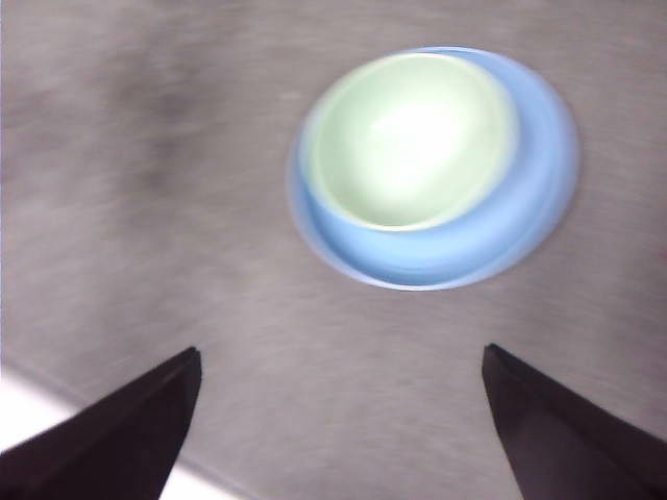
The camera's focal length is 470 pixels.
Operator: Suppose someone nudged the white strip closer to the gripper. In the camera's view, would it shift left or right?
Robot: right
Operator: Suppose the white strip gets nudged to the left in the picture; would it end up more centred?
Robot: no
